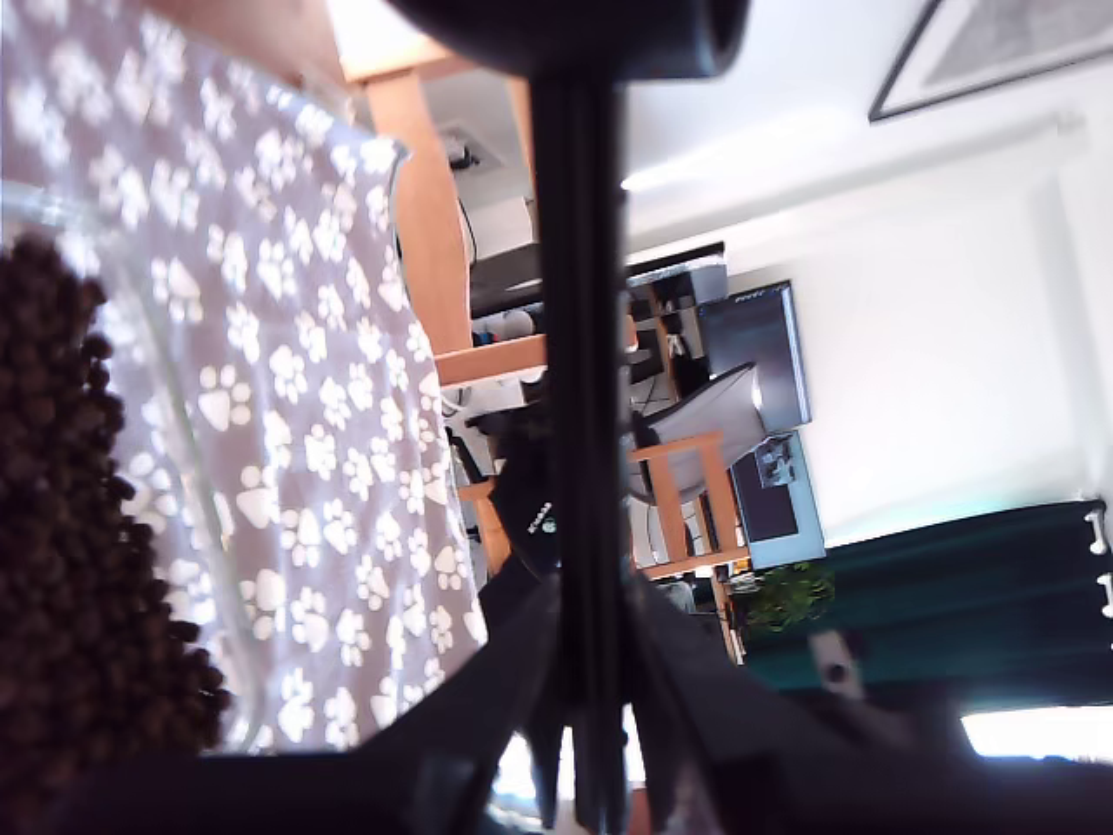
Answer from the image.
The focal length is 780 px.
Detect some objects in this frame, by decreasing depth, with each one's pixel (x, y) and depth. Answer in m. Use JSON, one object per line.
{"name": "green potted plant", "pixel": [785, 597], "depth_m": 3.573}
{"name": "dark green curtain", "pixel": [1002, 607], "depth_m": 3.323}
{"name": "black computer monitor", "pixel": [757, 326], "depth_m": 3.203}
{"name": "wooden chair", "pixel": [708, 446], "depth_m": 2.159}
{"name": "wooden chair", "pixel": [494, 540], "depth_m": 1.658}
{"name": "framed picture", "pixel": [953, 49], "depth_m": 1.655}
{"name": "wooden chair", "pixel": [426, 204], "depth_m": 0.730}
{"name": "clear plastic container", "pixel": [143, 369], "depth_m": 0.337}
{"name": "brown pet food kibble", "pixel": [98, 670], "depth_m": 0.233}

